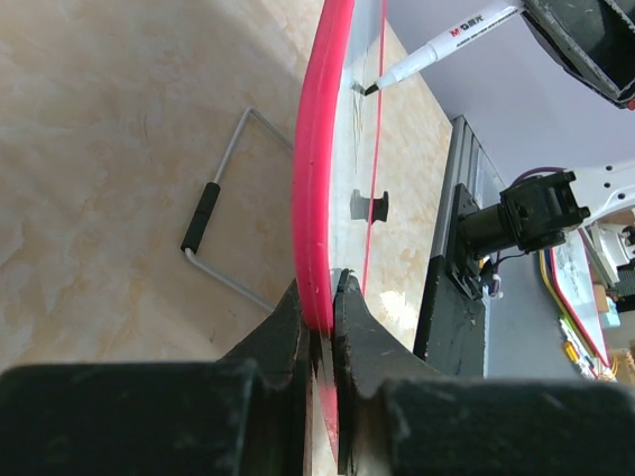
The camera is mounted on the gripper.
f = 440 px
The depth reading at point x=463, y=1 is 68.8 cm.
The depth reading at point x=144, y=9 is 29.9 cm.
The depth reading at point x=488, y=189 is 77.6 cm.
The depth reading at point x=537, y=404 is 3.3 cm.
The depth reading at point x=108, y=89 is 26.0 cm.
